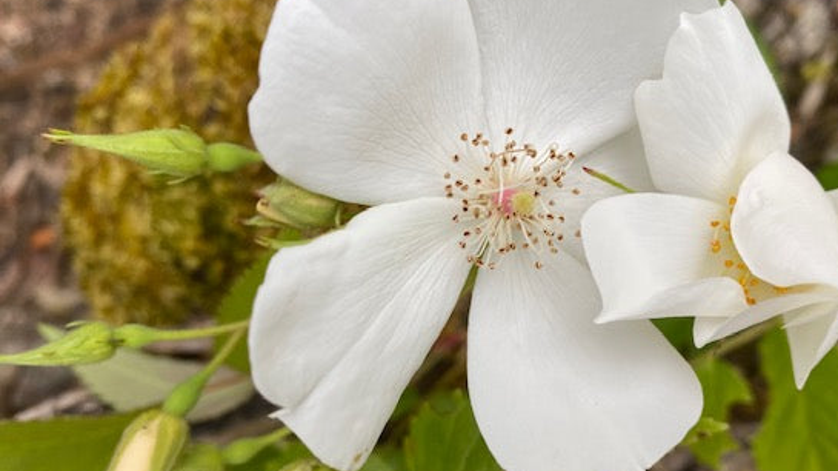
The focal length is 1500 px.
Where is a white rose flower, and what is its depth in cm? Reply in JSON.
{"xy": [735, 207], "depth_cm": 21.3}
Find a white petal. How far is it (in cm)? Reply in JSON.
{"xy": [354, 322], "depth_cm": 22.0}
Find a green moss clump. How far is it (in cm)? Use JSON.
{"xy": [157, 214], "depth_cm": 32.3}
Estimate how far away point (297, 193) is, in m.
0.224
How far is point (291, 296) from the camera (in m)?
0.212
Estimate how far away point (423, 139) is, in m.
0.229
